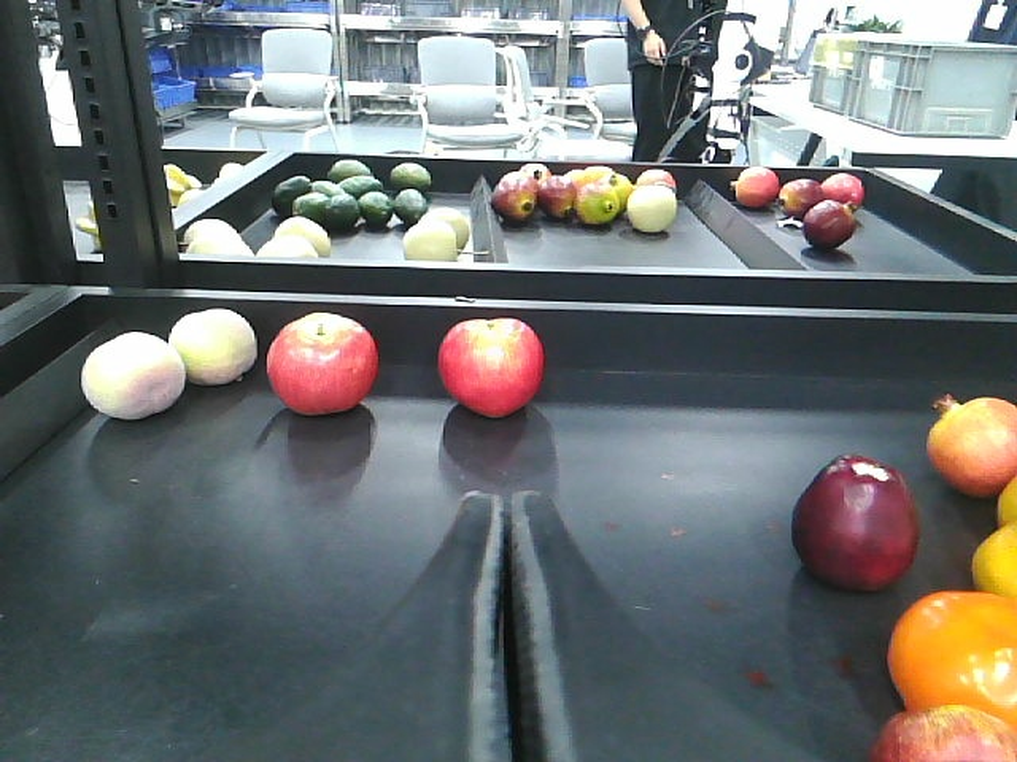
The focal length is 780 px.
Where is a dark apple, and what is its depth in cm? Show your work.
Location: (488, 357)
Opposite edges: (439, 367), (542, 367)
Apparent span = 542 − 439 = 103 px
Physical span ≈ 9.6 cm
Depth = focal length × physical span / apparent span = 780 × 9.6 / 103 = 72.7 cm
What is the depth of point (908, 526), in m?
0.50
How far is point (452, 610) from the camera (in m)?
0.08
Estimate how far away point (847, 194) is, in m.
1.42
